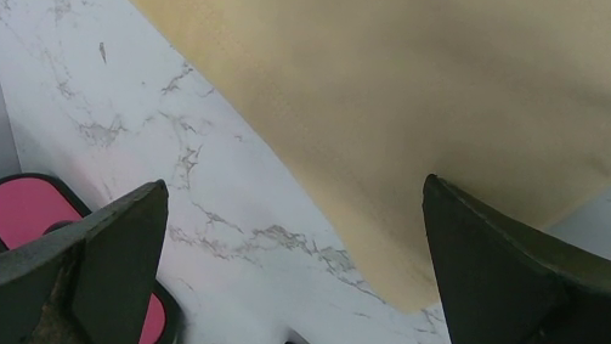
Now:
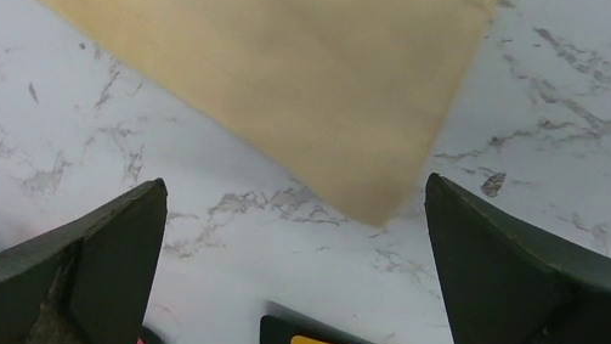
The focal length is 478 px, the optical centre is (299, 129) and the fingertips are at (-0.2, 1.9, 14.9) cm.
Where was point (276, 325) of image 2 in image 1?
out of view
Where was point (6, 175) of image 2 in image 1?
[65, 113]
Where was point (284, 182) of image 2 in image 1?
[338, 243]
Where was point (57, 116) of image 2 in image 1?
[122, 82]
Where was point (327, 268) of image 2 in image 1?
[361, 333]
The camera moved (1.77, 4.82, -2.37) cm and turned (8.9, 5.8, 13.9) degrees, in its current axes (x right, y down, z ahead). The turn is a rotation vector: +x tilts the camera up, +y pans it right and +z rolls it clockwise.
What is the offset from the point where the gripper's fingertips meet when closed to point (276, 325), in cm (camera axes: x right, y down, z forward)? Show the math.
Same point in image 1: out of view, so can't triangulate
Depth by eye ≈ 23.3 cm
Right of the camera = (x - centre x) * depth / focal length = (276 - 299) * 23.3 / 478 = -1.1 cm
Down from the camera = (y - centre y) * depth / focal length = (325 - 129) * 23.3 / 478 = 9.6 cm
From the fingertips = (right, down, depth) - fingertips = (-1.1, 9.6, 23.3) - (-0.2, 1.9, 14.9) = (-0.9, 7.7, 8.4) cm
Between the fingers? no
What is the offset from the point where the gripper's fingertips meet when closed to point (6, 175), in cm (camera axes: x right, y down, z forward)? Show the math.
Same point in image 1: (65, 113)
Lens distortion: small
Without the rotation = (65, 113) rotated by (-8.9, -5.8, -13.9) degrees = (10, 256)
Parallax in y = 256 - 175 = 81 px
Pixels from centre = 256 - 129 = 127 px
Depth = (focal length * move down - pixels from centre * move ahead) / parallax = (478 * 4.82 - 127 * (-2.37)) / 81 = (2303.96 - (-300.99)) / 81 = 2604.95 / 81 = 32.2 cm
Right of the camera ≈ -20.0 cm
Down from the camera ≈ 3.1 cm
From the fingertips = (right, down, depth) - fingertips = (-20.0, 3.1, 32.2) - (-0.2, 1.9, 14.9) = (-19.8, 1.2, 17.3) cm
Between the fingers? no
